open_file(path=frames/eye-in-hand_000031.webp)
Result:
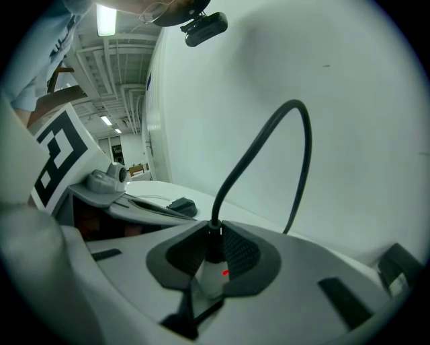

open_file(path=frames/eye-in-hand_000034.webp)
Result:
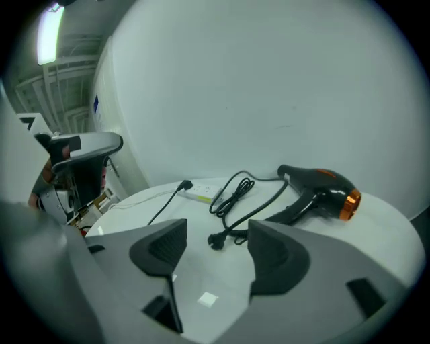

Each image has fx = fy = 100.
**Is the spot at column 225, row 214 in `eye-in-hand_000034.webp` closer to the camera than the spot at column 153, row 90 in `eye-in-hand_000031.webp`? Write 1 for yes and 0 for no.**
1

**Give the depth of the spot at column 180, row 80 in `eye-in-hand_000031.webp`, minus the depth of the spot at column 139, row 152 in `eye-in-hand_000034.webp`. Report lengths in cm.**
-27.2 centimetres

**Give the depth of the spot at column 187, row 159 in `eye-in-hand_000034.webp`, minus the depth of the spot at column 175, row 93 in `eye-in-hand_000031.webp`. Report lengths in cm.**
11.6 centimetres

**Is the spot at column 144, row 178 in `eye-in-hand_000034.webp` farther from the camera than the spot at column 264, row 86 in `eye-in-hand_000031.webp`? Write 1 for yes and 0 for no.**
1

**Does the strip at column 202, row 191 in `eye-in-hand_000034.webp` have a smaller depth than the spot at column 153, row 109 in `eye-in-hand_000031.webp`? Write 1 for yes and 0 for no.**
1

